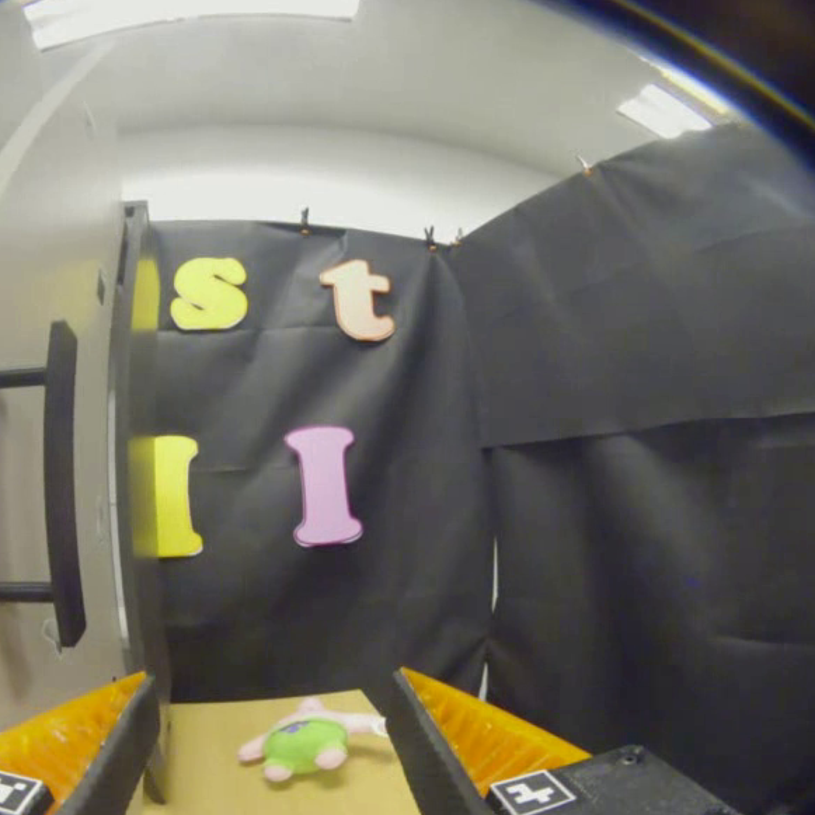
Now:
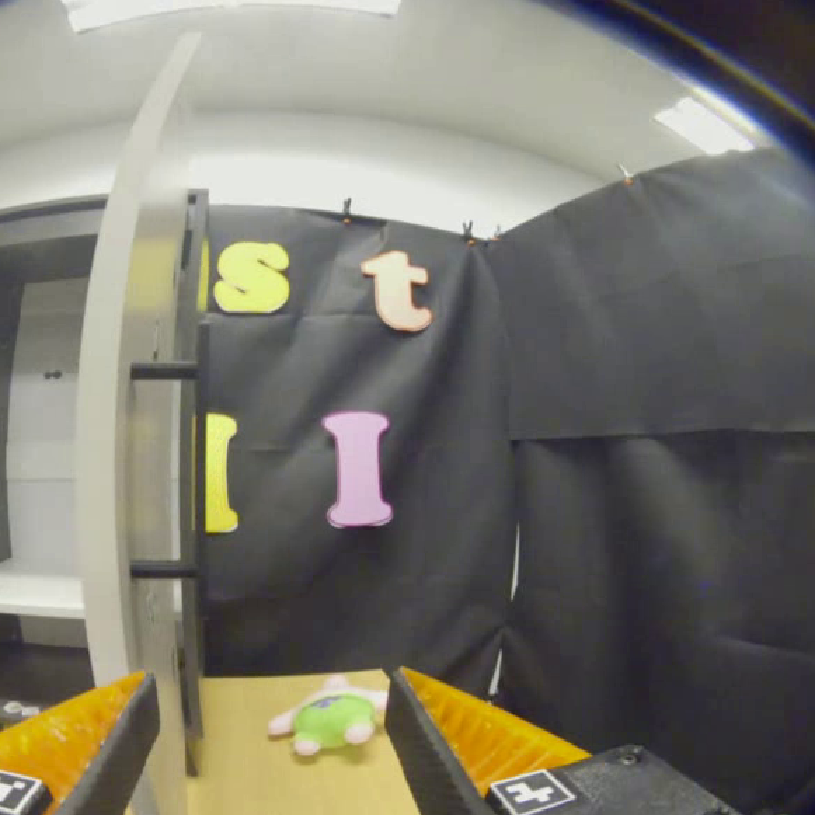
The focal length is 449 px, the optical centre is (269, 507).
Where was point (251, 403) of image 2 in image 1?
[211, 422]
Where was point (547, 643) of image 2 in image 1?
[532, 653]
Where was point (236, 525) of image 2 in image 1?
[201, 548]
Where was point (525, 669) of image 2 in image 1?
[512, 682]
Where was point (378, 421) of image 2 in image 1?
[342, 435]
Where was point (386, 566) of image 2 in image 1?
[360, 583]
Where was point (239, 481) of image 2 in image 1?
[202, 504]
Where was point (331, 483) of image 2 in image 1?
[297, 501]
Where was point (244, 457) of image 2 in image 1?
[207, 479]
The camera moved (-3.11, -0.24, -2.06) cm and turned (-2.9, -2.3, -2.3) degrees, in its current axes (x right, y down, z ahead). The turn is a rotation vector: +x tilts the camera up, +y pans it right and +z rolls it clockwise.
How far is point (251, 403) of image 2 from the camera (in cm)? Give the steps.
In image 1: (211, 422)
Lens distortion: too large to triangulate
Estimated depth: about 80.3 cm
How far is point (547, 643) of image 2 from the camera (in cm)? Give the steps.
In image 1: (532, 653)
Lens distortion: too large to triangulate
Estimated depth: about 77.8 cm
